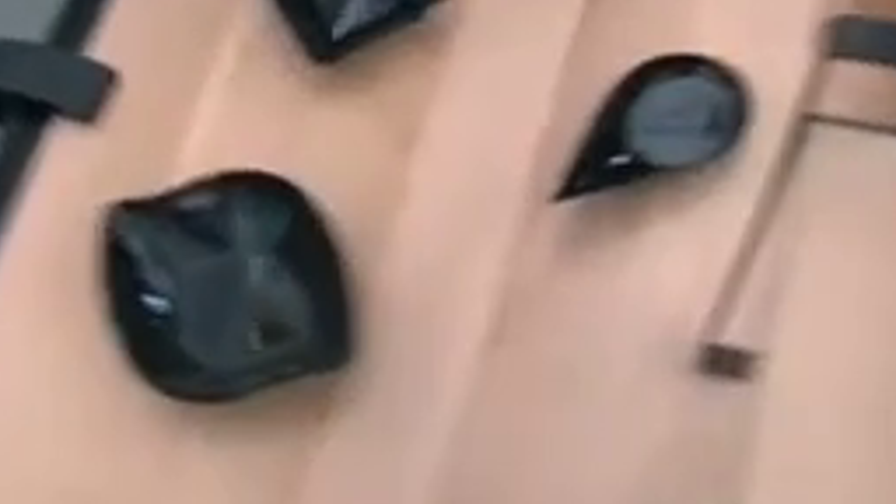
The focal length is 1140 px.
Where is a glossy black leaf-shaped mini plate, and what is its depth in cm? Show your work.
Location: (218, 257)
Edge pixels: (114, 318), (336, 254)
Span in the image = √((336 − 114)² + (318 − 254)²) = 231 px
Physical span ≈ 8.0 cm
Distance = focal length × physical span ÷ span in the image = 1140 × 8.0 ÷ 231 = 39.5 cm
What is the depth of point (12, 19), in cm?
151.3
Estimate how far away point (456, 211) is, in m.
0.428
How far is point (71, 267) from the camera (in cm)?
43.2
